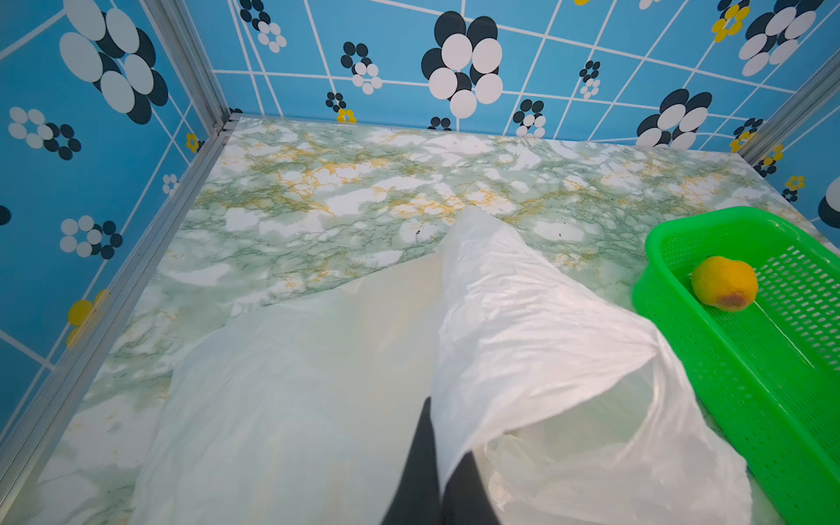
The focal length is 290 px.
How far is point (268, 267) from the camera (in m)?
0.371
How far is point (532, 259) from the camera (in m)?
0.126
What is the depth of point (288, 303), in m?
0.345
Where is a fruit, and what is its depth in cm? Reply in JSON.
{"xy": [724, 283], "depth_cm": 38.2}
